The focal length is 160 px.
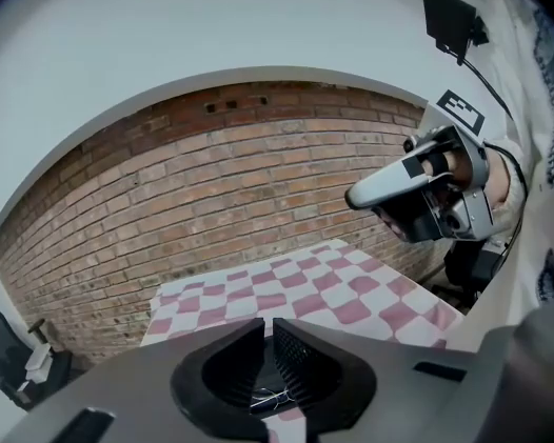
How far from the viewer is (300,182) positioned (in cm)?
64.3

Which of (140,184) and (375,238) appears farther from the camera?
(375,238)

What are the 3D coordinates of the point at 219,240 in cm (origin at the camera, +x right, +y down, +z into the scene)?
(-22.8, 7.3, 60.3)

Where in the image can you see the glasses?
(271, 395)

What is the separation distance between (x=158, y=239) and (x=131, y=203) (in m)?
0.18

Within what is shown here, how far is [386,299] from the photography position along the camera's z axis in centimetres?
33.3

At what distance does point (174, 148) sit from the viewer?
1.606 ft

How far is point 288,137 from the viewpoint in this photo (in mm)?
591

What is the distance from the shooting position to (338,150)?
65.8 cm

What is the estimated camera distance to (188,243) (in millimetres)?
570

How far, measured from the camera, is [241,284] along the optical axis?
51.6cm

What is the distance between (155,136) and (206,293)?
597 mm

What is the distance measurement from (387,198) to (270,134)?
1.788 ft

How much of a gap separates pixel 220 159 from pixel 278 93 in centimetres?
34.4

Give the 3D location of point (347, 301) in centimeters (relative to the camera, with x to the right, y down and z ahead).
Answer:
(18.3, 20.2, 36.1)

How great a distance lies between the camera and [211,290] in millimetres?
501

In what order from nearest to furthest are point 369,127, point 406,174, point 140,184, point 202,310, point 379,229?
1. point 406,174
2. point 202,310
3. point 140,184
4. point 369,127
5. point 379,229

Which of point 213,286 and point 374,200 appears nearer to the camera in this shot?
point 374,200
